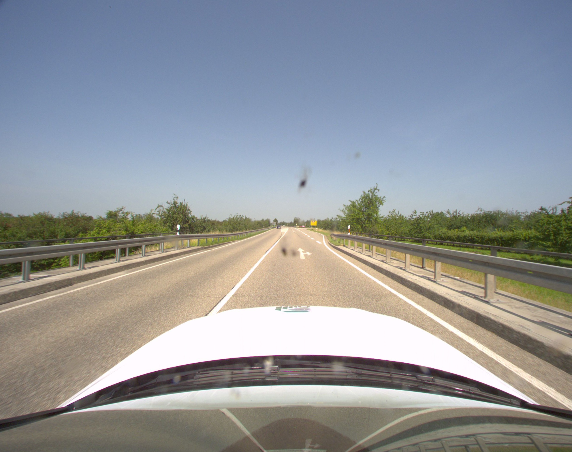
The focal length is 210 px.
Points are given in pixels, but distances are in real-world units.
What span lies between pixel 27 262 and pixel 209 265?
4411mm

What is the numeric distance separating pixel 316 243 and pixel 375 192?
38.3 feet

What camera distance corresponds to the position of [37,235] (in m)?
23.1

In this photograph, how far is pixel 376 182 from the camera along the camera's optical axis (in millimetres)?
24125

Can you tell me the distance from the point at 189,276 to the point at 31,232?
29.5 metres

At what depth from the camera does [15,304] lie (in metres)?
4.14

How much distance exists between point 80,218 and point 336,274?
124 feet

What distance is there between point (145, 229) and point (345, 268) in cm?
2149

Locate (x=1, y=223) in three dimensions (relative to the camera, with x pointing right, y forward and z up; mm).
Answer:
(-35095, 26073, 101)

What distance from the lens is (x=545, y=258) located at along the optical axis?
22691mm

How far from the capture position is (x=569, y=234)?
722 inches

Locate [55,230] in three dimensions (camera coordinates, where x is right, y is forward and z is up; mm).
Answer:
(-27607, 25215, -633)

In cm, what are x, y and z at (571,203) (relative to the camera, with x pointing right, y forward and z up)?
(2544, 1938, 190)

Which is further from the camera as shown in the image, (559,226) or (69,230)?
(69,230)

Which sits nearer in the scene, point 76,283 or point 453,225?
point 76,283

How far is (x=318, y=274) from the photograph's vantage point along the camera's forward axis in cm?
666

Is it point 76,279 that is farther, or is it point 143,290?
point 76,279

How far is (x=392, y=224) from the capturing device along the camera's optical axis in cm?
4467

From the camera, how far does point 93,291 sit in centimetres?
499

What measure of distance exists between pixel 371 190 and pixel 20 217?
43.6 m

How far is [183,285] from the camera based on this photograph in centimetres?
547

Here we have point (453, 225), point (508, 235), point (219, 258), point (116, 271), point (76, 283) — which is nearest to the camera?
point (76, 283)

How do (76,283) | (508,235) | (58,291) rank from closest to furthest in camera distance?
(58,291) < (76,283) < (508,235)
